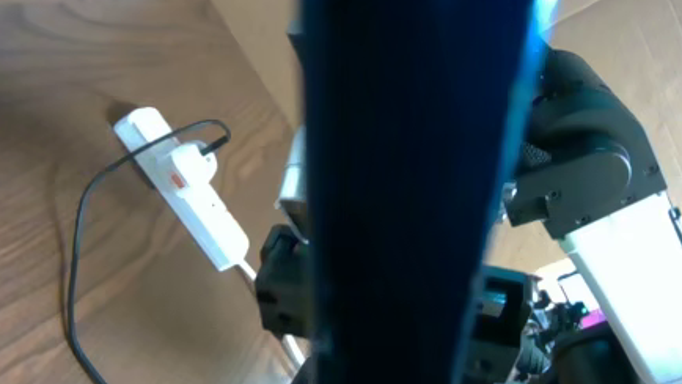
distance camera to the surface at 96,197 ... 0.499m
depth order the surface at 522,298 vs the surface at 18,98 - farther ... the surface at 18,98
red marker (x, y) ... can't see any red marker
estimated depth of the charger ... 0.434m
